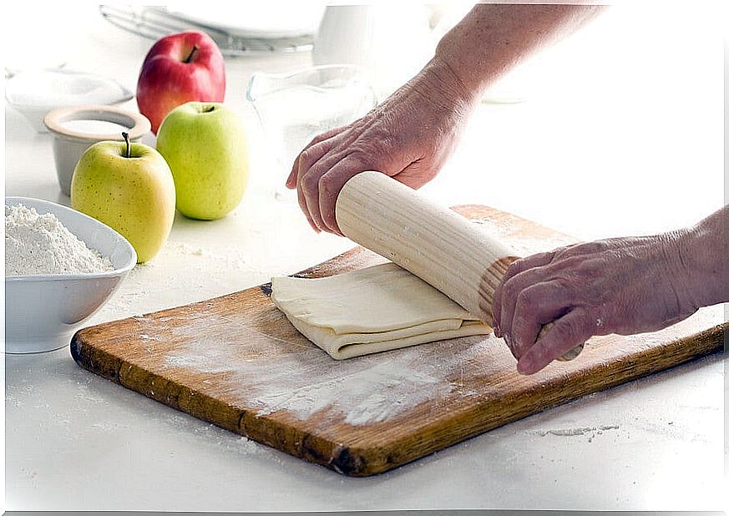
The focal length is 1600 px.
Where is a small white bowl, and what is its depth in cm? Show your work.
Location: (62, 292)
Endpoints: (17, 352), (103, 224)
Size in the image = √((103 - 17)² + (352 - 224)²) = 154 px
Actual size ≈ 11.5 cm
Distance = focal length × actual size / size in the image = 1600 × 11.5 / 154 = 119.5 cm
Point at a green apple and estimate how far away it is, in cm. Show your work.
Location: (126, 192)
Endpoints: (89, 147), (164, 240)
Size in the image = √((164 - 89)² + (240 - 147)²) = 119 px
Actual size ≈ 10.0 cm
Distance = focal length × actual size / size in the image = 1600 × 10.0 / 119 = 134.5 cm
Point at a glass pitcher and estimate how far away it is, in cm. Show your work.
Location: (306, 108)
Endpoints: (265, 135), (362, 70)
Size in the image = √((362 - 265)² + (135 - 70)²) = 117 px
Actual size ≈ 11.3 cm
Distance = focal length × actual size / size in the image = 1600 × 11.3 / 117 = 154.5 cm
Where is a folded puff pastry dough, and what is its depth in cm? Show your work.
Location: (371, 311)
Endpoints: (274, 301), (489, 328)
Size in the image = √((489 - 274)² + (328 - 301)²) = 217 px
Actual size ≈ 16.4 cm
Distance = focal length × actual size / size in the image = 1600 × 16.4 / 217 = 120.9 cm
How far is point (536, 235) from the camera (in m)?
1.386
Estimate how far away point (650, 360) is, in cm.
118.6
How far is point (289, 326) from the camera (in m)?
1.221
